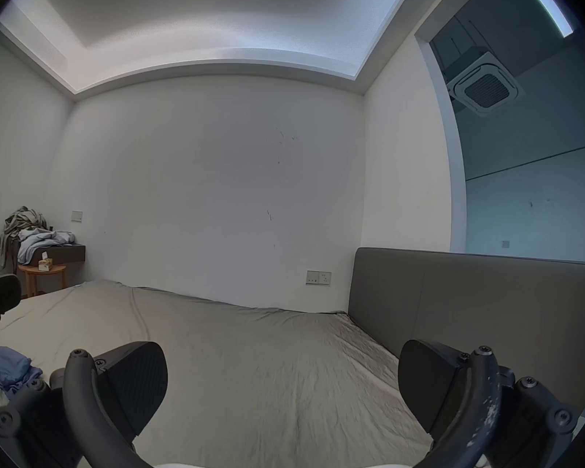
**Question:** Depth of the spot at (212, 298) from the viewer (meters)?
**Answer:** Around 1.340 m.

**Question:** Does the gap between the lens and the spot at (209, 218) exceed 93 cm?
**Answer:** yes

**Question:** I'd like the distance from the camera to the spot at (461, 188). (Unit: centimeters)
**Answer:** 67.5 cm from the camera.

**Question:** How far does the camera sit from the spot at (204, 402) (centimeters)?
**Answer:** About 42.0 cm from the camera.

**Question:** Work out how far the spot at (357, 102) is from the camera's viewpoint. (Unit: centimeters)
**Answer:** Looks like 153.7 cm.

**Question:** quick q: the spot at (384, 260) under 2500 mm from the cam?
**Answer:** yes

